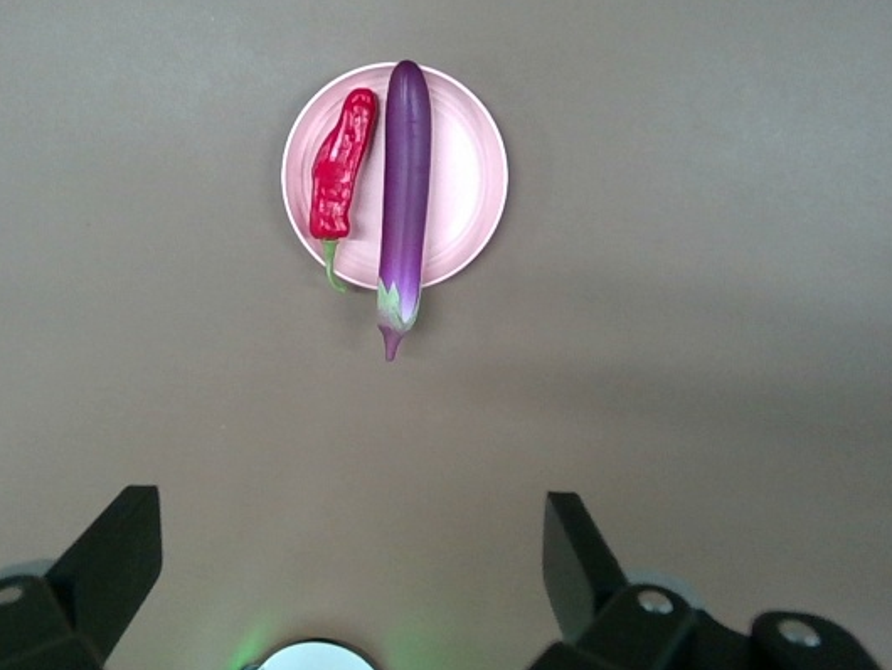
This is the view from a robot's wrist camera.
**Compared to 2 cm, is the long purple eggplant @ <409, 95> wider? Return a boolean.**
true

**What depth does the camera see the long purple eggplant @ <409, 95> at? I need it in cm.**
53.3 cm

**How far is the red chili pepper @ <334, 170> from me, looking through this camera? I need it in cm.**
56.4 cm

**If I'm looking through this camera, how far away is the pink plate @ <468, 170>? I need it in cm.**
58.1 cm

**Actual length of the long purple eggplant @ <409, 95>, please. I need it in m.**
0.240 m

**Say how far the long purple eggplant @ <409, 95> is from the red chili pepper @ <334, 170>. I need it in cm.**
9.1 cm

